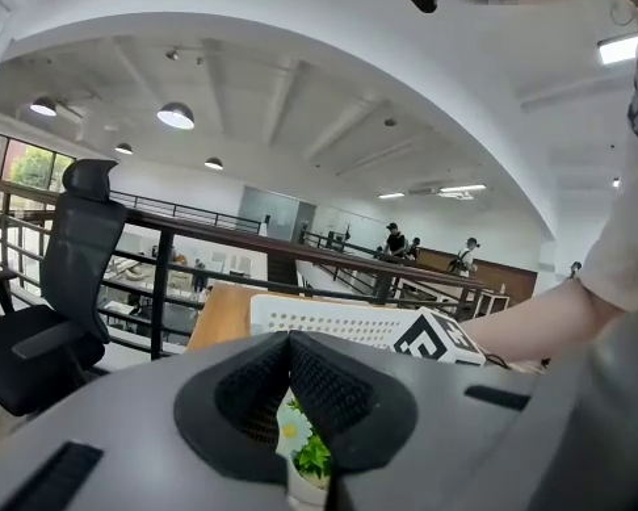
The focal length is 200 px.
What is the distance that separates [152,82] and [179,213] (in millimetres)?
4019

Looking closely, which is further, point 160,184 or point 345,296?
point 160,184

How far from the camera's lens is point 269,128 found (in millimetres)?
4569

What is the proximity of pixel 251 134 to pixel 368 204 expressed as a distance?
15.245 feet

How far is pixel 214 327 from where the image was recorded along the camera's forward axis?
0.516 m

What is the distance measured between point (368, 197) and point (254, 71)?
5.478 m

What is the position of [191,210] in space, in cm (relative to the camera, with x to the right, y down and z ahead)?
(-418.4, -143.0, 555.9)

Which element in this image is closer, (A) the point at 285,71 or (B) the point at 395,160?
(A) the point at 285,71

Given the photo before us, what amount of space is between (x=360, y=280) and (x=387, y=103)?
331.0 centimetres

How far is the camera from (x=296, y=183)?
6365mm

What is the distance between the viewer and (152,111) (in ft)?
11.197

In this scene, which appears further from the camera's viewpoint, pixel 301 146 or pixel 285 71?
pixel 301 146

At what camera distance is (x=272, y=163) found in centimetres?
595.6

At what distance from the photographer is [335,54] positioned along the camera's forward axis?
855mm

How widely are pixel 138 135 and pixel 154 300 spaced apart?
22.996 feet

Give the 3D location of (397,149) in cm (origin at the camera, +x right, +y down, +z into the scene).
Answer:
(190.0, -243.2, 420.1)

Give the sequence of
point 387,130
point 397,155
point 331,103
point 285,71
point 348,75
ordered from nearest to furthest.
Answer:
point 348,75
point 285,71
point 331,103
point 387,130
point 397,155

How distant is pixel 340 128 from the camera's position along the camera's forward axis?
13.018 feet

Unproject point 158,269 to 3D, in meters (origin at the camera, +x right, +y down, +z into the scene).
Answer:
(-0.773, 0.088, 0.777)

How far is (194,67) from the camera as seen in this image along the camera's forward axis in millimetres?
2231

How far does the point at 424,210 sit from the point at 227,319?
263.91 inches

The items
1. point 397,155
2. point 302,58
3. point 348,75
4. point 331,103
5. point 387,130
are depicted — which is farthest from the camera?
point 397,155

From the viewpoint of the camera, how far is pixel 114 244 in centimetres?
49.1
